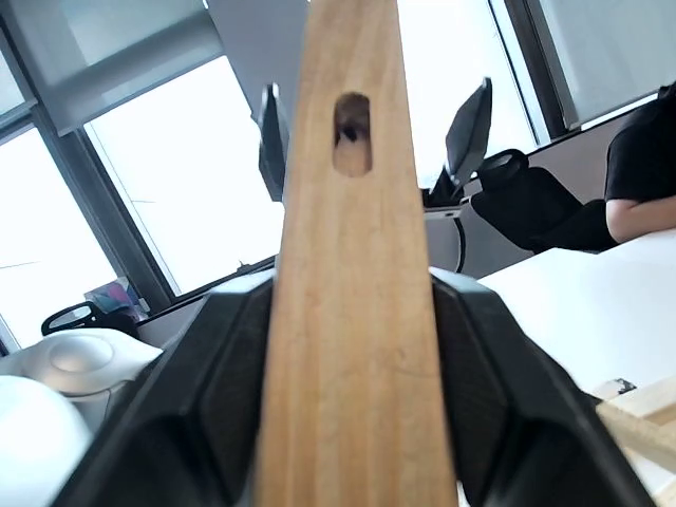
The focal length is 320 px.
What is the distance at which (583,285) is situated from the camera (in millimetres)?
631

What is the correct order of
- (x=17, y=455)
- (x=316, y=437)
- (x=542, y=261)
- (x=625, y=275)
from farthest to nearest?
(x=542, y=261) → (x=625, y=275) → (x=17, y=455) → (x=316, y=437)

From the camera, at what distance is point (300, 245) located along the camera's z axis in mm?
80

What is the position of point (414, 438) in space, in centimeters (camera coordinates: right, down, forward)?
(1.4, 3.3, 6.3)

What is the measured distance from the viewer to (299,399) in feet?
0.216

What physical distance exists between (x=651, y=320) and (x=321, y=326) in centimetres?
60.0

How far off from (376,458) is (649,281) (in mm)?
722

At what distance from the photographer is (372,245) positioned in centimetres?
8.0

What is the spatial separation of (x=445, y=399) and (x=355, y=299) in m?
0.028

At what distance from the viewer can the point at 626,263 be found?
2.113 ft

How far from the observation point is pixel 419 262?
7.8cm

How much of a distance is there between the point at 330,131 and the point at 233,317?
6.0 cm

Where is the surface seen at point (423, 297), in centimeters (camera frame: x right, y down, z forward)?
(1.9, 0.6, 7.4)

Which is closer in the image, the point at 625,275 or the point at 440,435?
the point at 440,435

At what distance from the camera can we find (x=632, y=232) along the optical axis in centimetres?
75.7

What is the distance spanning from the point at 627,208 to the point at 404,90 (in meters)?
0.942

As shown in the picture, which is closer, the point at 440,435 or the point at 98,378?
the point at 440,435

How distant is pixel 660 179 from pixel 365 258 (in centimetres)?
102.9

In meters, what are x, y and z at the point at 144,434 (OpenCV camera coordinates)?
(-0.032, 0.027, 0.052)

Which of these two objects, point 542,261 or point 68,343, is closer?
point 68,343

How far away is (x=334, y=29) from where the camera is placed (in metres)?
0.105

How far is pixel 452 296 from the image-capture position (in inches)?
2.73

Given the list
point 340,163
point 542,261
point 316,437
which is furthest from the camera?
point 542,261
